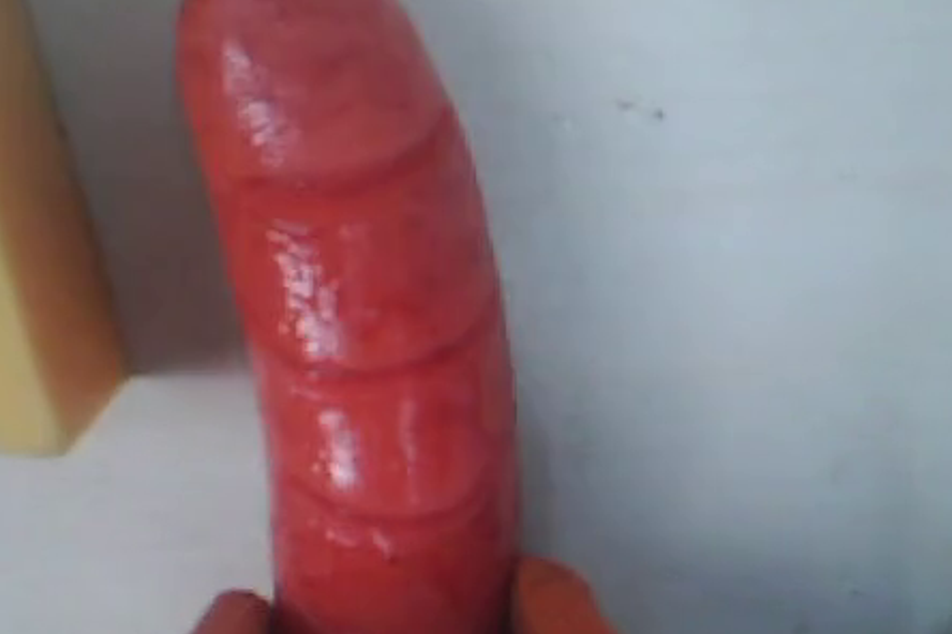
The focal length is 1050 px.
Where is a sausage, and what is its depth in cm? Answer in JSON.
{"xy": [335, 161], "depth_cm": 9.7}
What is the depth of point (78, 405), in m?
0.11
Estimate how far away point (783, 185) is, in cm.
12.7
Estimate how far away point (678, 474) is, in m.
0.13
